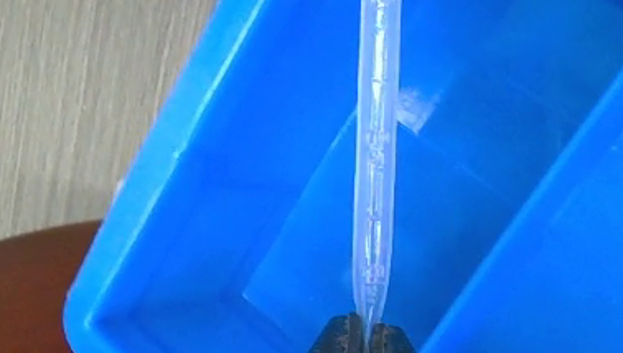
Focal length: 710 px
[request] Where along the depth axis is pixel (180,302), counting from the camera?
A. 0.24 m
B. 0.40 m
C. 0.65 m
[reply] A.
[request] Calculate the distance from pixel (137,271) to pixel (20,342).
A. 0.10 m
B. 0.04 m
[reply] B.
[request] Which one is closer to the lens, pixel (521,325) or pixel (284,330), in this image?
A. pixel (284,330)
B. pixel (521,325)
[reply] B.
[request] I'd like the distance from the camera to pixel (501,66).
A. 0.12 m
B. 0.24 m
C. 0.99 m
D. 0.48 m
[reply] B.
